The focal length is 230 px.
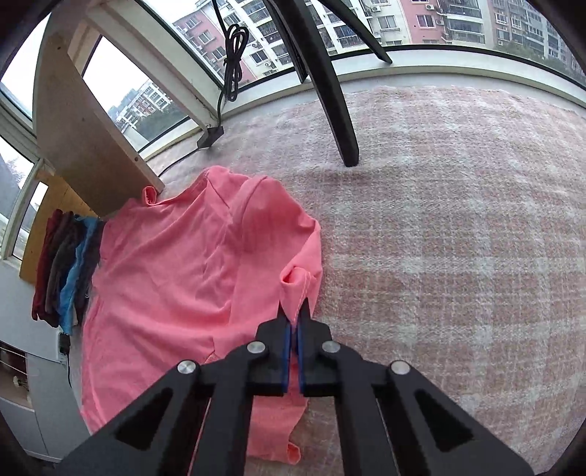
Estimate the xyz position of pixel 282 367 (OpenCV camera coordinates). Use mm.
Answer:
(-4, 43, 71)

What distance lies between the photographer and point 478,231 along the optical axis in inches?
4.26

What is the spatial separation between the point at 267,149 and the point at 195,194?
0.330ft

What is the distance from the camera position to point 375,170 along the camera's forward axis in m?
0.160

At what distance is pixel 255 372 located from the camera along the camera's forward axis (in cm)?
6.8

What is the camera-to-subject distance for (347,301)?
0.437ft

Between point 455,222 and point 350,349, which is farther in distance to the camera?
point 455,222

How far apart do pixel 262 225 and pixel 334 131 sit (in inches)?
3.58

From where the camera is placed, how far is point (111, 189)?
36.1 centimetres

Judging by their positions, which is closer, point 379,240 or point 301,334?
point 301,334

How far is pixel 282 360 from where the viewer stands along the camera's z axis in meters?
0.074

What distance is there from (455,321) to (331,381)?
3.35 inches

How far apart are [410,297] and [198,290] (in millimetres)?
168

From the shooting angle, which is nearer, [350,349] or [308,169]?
[350,349]

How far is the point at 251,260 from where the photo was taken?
6.74 inches

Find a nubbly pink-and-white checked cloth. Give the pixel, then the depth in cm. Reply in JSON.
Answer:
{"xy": [458, 238], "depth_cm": 11.4}

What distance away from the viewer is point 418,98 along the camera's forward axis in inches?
6.67

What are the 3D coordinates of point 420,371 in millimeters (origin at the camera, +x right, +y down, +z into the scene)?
(70, 70, 97)
